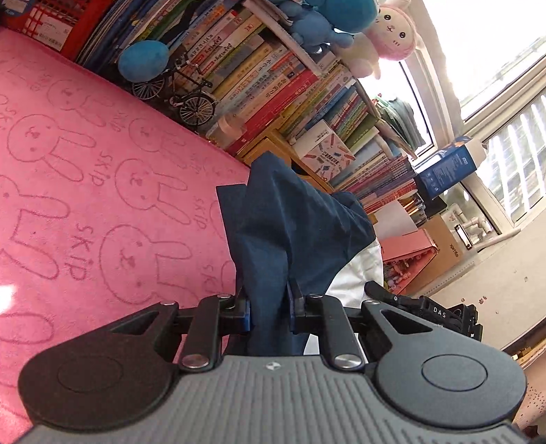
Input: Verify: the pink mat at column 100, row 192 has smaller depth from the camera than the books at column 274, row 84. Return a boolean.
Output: True
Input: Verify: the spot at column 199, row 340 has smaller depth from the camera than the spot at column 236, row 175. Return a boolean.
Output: True
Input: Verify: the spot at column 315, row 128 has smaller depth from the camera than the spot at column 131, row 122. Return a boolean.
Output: False
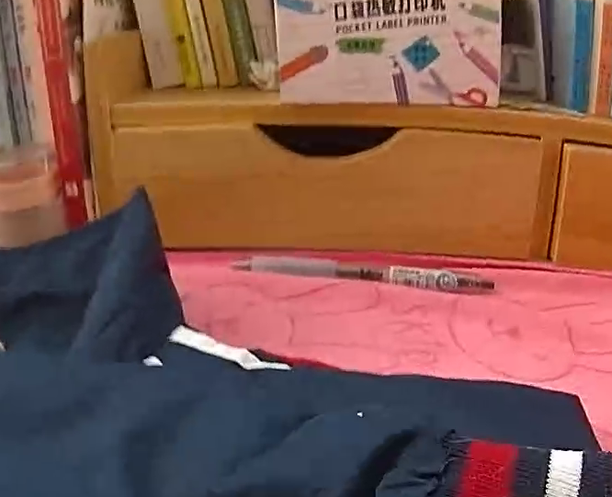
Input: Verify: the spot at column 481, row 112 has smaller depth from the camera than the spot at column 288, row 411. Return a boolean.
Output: False
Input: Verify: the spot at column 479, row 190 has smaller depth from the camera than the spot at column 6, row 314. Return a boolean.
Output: False
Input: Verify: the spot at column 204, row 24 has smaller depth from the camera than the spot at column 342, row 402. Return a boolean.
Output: False
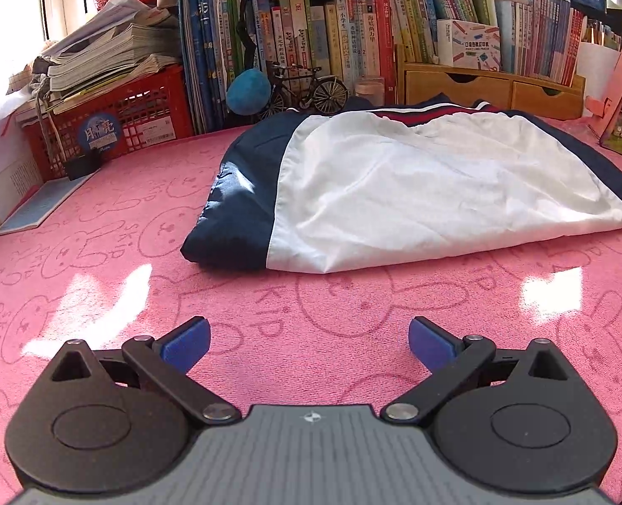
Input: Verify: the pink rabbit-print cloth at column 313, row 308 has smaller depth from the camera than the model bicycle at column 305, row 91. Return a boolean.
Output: True
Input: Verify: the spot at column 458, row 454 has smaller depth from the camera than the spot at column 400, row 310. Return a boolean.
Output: True
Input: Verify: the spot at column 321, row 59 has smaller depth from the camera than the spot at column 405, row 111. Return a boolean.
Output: False
